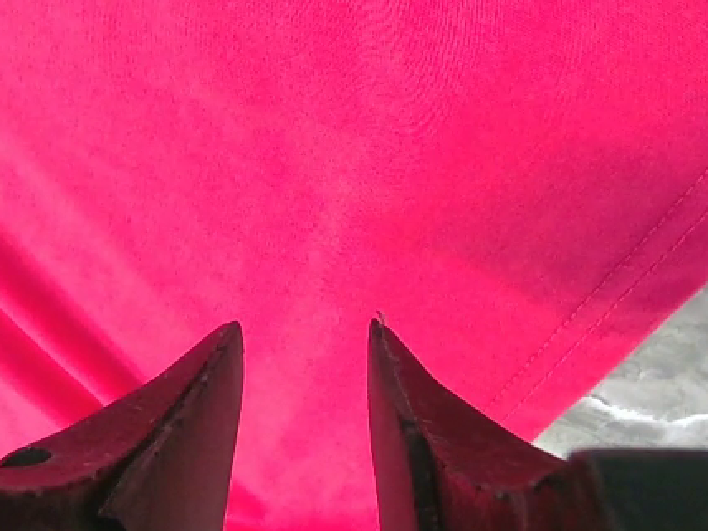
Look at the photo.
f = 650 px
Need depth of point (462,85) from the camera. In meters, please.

0.155 m.

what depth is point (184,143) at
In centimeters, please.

18.0 cm.

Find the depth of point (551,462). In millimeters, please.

76 mm.

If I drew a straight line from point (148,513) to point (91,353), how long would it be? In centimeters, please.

17.7 cm.

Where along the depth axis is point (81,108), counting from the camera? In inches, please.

7.1 in.

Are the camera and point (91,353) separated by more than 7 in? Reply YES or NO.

YES.

